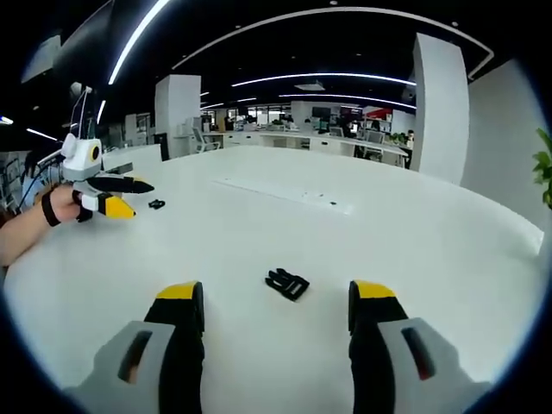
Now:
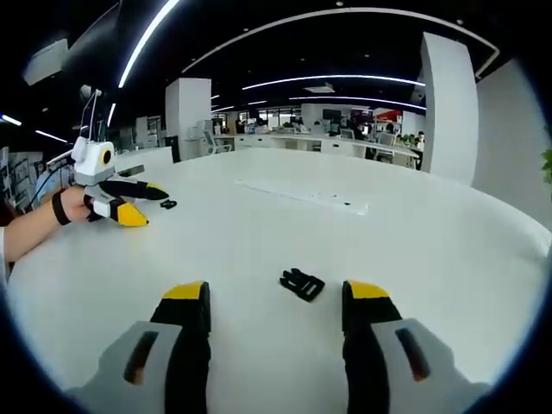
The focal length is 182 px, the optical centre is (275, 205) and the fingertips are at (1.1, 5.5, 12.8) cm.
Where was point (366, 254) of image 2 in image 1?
[352, 253]
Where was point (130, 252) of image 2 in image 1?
[121, 252]
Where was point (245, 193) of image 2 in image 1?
[233, 192]
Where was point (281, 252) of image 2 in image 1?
[267, 252]
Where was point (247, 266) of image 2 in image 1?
[234, 266]
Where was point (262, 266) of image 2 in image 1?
[249, 266]
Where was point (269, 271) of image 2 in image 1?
[255, 271]
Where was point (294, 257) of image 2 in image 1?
[280, 258]
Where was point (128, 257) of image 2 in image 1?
[120, 257]
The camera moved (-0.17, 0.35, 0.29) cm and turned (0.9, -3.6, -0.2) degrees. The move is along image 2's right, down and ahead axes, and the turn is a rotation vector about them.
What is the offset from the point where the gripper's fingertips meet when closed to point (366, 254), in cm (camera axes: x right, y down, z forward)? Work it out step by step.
Same point in image 1: (352, 253)
Lens distortion: too large to triangulate
Depth by eye ~ 15.9 cm
Right of the camera ~ 9.1 cm
Down from the camera ~ 4.8 cm
Offset = (right, down, depth) - fingertips = (9.1, 4.8, 15.9) - (1.1, 5.5, 12.8) = (8.0, -0.7, 3.1) cm
Between the fingers? no
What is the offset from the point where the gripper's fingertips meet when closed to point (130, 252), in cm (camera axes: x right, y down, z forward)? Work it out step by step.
Same point in image 1: (121, 252)
Lens distortion: too large to triangulate
Depth by eye ~ 15.4 cm
Right of the camera ~ -16.7 cm
Down from the camera ~ 5.3 cm
Offset = (right, down, depth) - fingertips = (-16.7, 5.3, 15.4) - (1.1, 5.5, 12.8) = (-17.8, -0.2, 2.6) cm
Between the fingers? no
